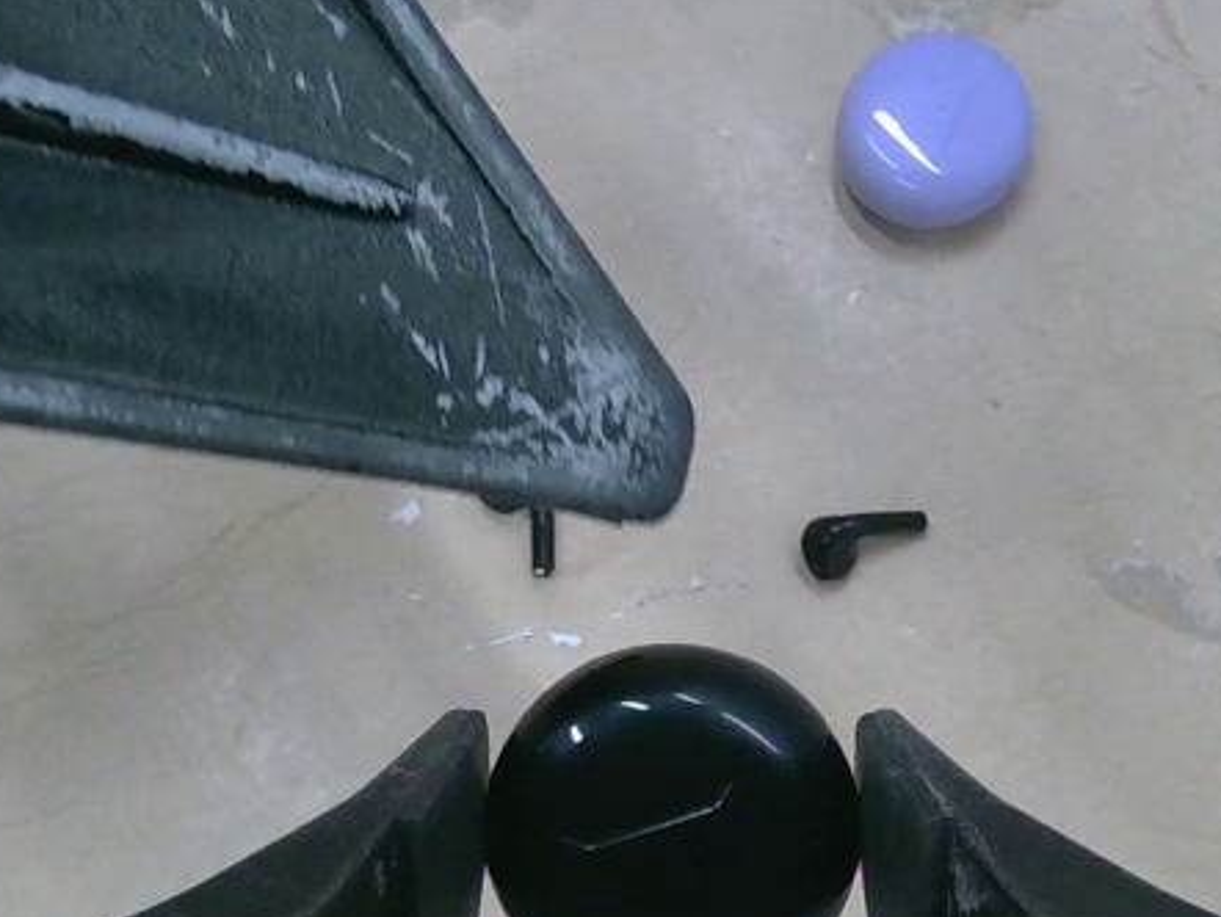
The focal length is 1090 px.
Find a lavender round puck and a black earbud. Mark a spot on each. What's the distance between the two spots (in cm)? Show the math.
Lavender round puck: at (937, 111), depth ≈ 26.7 cm
Black earbud: at (827, 539), depth ≈ 26.9 cm
Gap across the image ≈ 11.0 cm
Depth gap = 26.9 - 26.7 = 0.2 cm
Total distance = √(gap across the image² + depth gap²) = √(11.0² + 0.2²) = 11.0 cm
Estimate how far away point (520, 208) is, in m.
0.10
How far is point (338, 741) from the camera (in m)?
0.28
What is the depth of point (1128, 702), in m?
0.27
